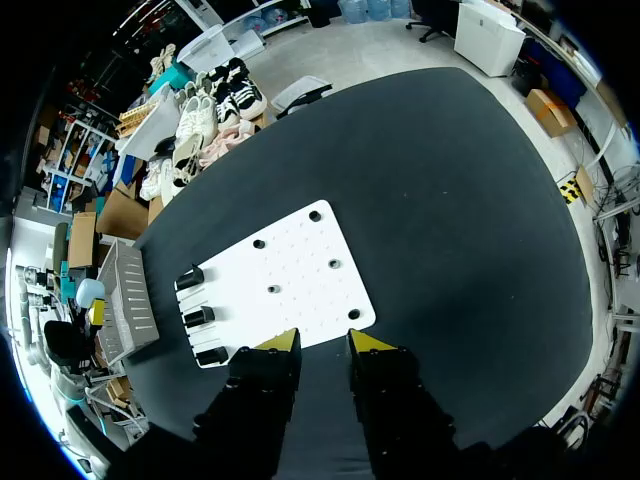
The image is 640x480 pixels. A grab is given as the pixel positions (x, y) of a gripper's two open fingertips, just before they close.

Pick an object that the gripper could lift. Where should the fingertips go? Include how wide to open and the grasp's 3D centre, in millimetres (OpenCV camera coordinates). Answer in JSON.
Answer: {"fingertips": [[209, 295], [217, 329]], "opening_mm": 50, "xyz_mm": [-159, 88, 264]}

